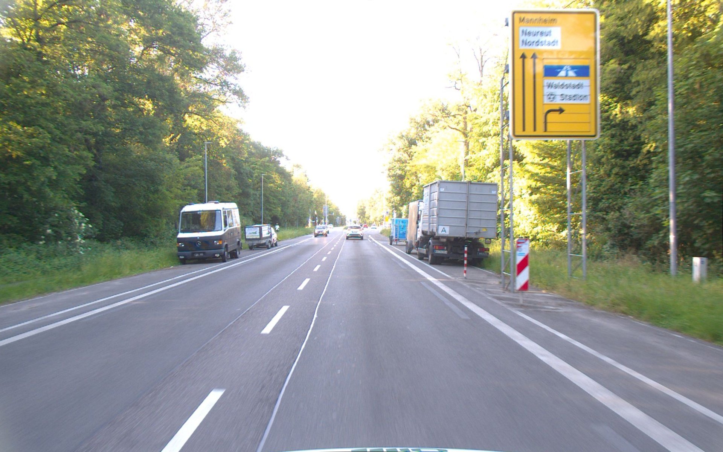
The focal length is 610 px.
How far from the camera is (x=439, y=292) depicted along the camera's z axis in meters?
14.0

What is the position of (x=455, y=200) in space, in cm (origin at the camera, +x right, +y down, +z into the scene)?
(338, -80, 2325)

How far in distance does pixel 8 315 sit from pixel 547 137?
11.9m

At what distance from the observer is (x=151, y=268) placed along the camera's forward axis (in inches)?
940

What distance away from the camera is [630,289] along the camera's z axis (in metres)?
11.8

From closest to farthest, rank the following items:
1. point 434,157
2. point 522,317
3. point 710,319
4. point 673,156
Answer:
point 710,319 → point 522,317 → point 673,156 → point 434,157

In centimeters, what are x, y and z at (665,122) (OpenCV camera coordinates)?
(947, -302, 1929)

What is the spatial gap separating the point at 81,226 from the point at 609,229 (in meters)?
22.7

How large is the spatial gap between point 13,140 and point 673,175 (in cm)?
2314

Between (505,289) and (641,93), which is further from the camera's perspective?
(641,93)

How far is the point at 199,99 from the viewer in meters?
53.4

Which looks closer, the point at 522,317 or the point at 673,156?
the point at 522,317

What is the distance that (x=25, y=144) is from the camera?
23221mm

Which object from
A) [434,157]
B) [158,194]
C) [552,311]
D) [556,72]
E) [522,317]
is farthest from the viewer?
[434,157]

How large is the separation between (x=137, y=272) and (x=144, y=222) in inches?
849

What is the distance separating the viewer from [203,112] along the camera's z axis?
56.0 meters

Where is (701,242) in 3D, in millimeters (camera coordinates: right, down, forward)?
(10202, 594, 18576)

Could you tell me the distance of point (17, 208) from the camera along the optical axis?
26.0m

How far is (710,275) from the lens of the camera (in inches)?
668

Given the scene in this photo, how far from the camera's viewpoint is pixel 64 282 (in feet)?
57.1

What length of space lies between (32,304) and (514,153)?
32043 mm

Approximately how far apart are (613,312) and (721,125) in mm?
10514

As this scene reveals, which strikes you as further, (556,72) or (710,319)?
(556,72)
